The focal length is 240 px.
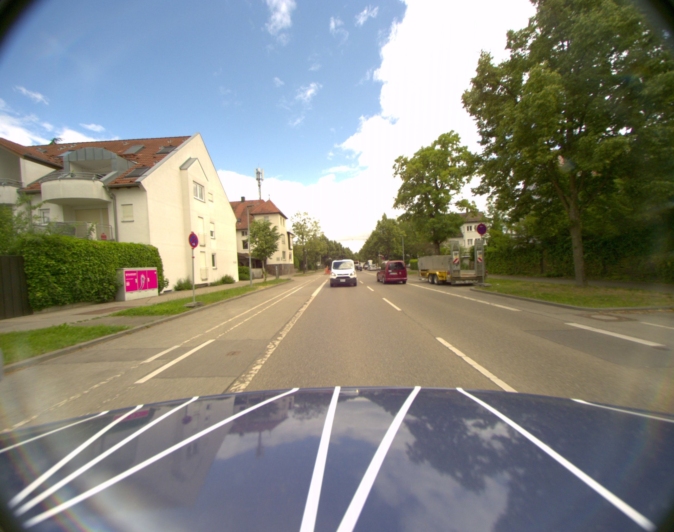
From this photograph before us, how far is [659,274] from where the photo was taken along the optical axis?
987cm

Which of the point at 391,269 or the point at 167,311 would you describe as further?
the point at 391,269

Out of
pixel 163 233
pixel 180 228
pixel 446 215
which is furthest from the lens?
pixel 446 215

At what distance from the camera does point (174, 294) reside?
14876mm

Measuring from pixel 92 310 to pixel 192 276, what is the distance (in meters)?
7.59

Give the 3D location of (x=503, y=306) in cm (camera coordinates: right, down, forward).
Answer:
(578, 132, 826)

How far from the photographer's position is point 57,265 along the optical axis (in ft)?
29.0

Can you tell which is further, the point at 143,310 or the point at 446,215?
the point at 446,215

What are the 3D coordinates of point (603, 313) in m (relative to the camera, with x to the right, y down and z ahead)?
(7.15, 1.22, 6.38)

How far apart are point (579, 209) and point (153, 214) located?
2295 centimetres

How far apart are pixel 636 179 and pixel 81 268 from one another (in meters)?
21.2

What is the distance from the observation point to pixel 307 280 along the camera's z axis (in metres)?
26.7

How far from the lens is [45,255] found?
8421mm

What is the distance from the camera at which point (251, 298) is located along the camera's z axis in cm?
1322

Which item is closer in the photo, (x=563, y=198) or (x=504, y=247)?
(x=563, y=198)

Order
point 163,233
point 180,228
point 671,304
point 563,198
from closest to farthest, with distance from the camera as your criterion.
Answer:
point 671,304 → point 563,198 → point 163,233 → point 180,228

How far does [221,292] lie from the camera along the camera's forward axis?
579 inches

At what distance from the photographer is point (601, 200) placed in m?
10.8

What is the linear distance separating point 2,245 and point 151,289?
16.8 feet

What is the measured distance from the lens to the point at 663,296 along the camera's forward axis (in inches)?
319

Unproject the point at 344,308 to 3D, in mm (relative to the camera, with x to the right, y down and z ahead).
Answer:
(238, 1532, 9088)

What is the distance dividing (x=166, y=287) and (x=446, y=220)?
2337 cm

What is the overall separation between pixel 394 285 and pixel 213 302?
12122mm
